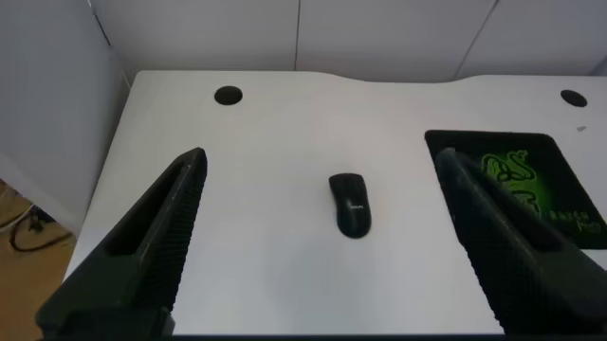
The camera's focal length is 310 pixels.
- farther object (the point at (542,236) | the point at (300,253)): the point at (300,253)
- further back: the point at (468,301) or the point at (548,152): the point at (548,152)
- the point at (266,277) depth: 431 millimetres
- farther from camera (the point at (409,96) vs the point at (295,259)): the point at (409,96)
